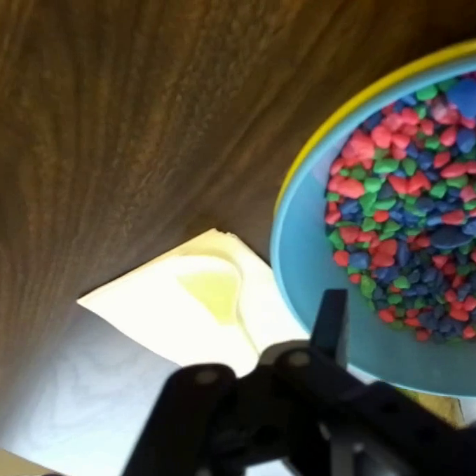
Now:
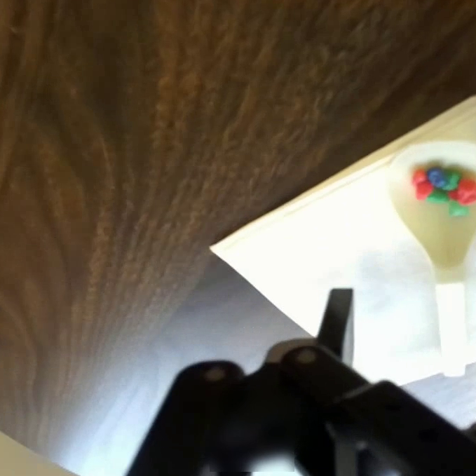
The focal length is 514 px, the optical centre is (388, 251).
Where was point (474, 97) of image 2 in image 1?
[213, 229]
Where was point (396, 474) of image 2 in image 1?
on the gripper
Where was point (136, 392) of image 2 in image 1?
[43, 390]
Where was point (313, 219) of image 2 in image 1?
[138, 287]
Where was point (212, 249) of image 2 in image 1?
[78, 301]
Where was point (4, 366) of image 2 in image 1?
out of view
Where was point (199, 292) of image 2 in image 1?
[75, 326]
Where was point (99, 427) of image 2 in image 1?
[19, 415]
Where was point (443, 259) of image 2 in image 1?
[219, 314]
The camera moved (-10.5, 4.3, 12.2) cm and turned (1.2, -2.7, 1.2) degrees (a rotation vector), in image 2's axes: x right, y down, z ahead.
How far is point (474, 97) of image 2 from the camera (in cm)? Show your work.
In image 1: (213, 229)
Lens distortion: small
Without the rotation = (213, 229) rotated by (-1.2, 2.7, -1.2) degrees = (239, 243)
Parallax in x = 239 − 474 = -235 px
Pixels from centre = 239 − 388 = -149 px
Depth = (focal length × move right − pixels from centre × move ahead) / parallax = (514 × (-10.5) − (-149) × 12.2) / (-235) = (-5397 − (-1817.8)) / (-235) = -3579.2 / (-235) = 15.2 cm
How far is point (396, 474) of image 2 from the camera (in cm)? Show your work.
In image 1: it moves with the camera, so can't triangulate
Depth ≈ 8.2 cm
